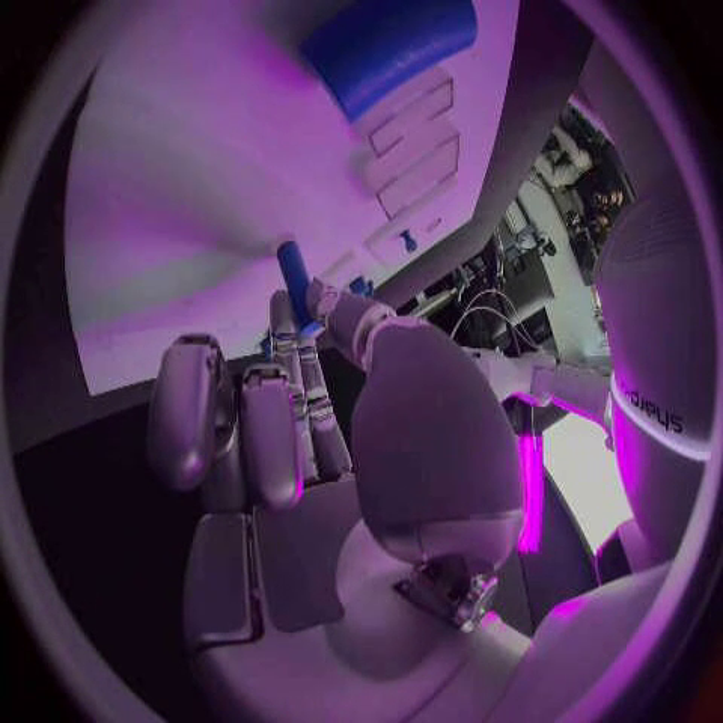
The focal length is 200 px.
In this image, the depth of the surface at x=219, y=270 is roughly five inches.
The depth of the surface at x=493, y=222 is fourteen inches.
The z-distance from the camera to the surface at x=350, y=270 is nine inches.
The distance between the camera and the surface at x=404, y=176 comes out to four inches.
A straight line from the board at pixel x=198, y=181 to the surface at x=404, y=176 would be five inches long.
In this image, the depth of the surface at x=454, y=292 is roughly sixty inches.
